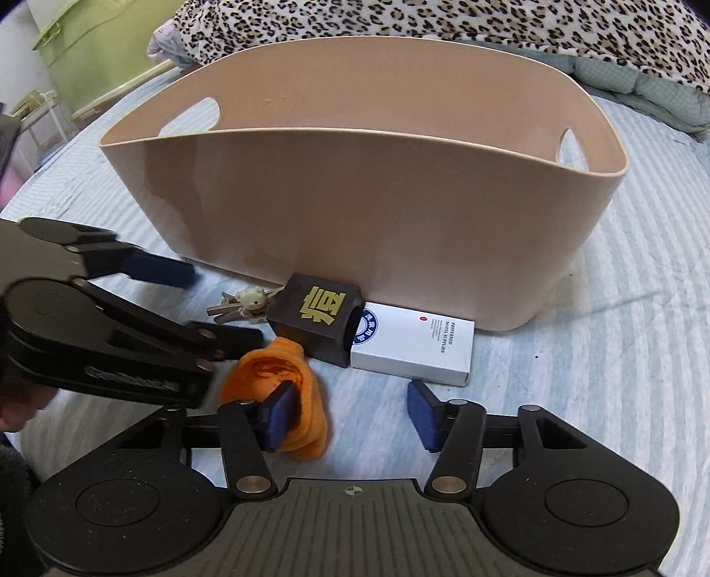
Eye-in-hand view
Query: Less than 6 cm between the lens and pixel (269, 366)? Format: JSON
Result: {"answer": false}
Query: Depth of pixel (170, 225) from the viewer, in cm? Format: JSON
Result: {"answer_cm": 18.2}
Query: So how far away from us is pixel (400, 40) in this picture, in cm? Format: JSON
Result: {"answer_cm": 19.9}
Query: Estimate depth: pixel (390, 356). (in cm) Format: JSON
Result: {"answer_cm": 15.3}
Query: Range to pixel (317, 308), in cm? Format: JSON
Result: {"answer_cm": 15.8}
